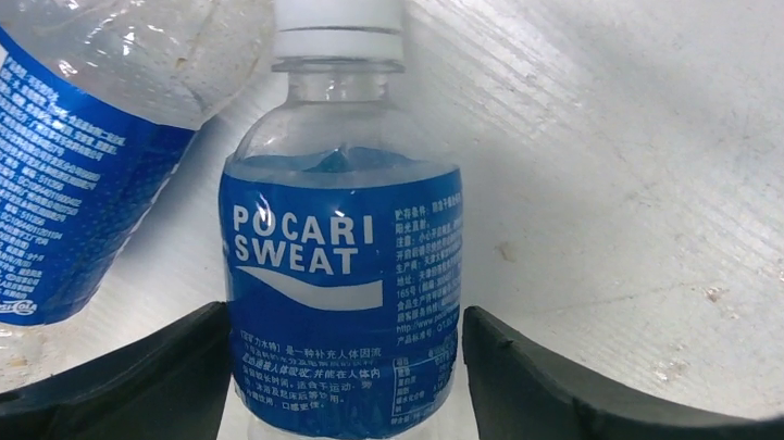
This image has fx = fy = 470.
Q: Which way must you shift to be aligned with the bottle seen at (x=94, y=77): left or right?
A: Hmm, left.
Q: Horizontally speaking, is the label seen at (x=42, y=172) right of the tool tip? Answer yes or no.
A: No
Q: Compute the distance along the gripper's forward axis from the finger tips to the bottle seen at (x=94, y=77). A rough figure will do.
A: 2 centimeters more.
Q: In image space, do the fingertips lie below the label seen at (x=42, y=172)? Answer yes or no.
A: Yes.
